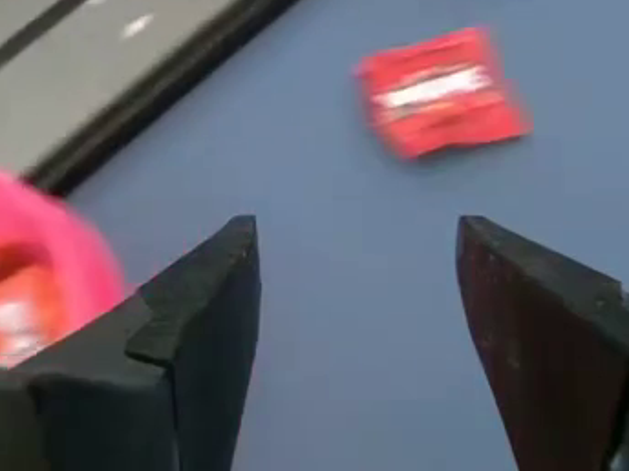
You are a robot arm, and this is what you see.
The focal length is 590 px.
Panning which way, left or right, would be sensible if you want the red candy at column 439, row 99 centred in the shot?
Right
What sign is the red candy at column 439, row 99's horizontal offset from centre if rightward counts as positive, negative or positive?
Positive
